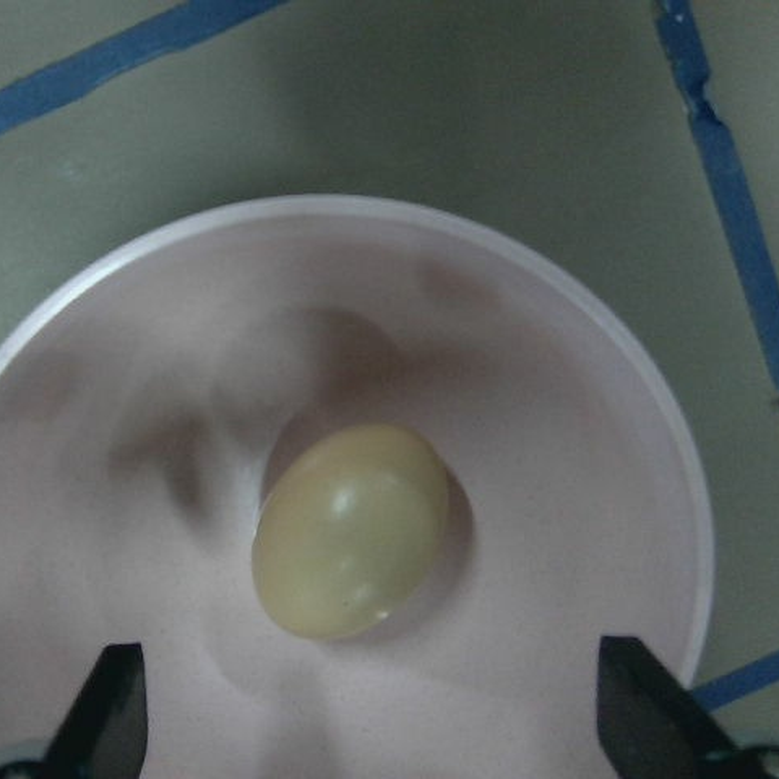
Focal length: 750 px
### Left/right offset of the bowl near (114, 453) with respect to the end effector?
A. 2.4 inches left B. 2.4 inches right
A. 2.4 inches left

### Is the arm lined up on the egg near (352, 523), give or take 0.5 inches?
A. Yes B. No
B. No

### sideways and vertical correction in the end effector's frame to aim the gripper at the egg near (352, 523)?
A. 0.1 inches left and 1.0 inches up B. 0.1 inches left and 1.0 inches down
A. 0.1 inches left and 1.0 inches up

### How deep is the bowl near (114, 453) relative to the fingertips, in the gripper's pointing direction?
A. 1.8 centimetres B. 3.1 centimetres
B. 3.1 centimetres

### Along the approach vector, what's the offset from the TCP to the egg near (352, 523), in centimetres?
1.4 centimetres

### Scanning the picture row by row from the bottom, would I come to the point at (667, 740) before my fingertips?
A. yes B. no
A. yes

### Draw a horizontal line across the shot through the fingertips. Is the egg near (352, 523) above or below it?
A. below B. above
B. above

